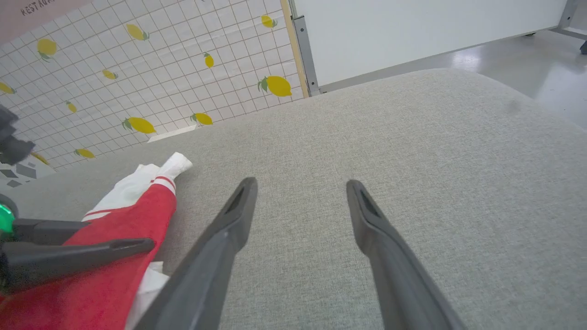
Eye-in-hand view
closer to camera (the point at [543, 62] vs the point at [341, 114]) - the point at [341, 114]
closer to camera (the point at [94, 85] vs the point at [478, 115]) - the point at [478, 115]
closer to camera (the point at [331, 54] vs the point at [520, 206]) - the point at [520, 206]
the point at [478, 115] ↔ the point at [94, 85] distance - 44.2 in
